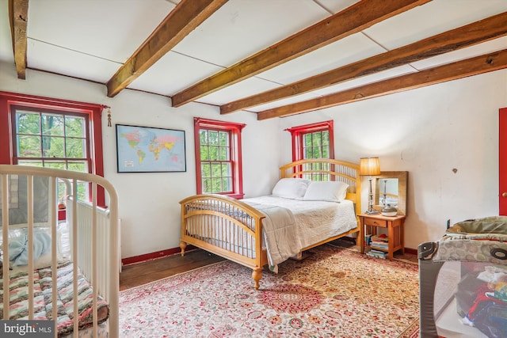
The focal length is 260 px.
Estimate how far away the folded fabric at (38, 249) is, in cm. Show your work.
Edges: (8, 246), (50, 246)
True size: about 26.5 cm
Apparent size = 50 - 8 = 42 px
Distance from the camera = focal length * true size / apparent size = 260 * 26.5 / 42 = 164.0 cm
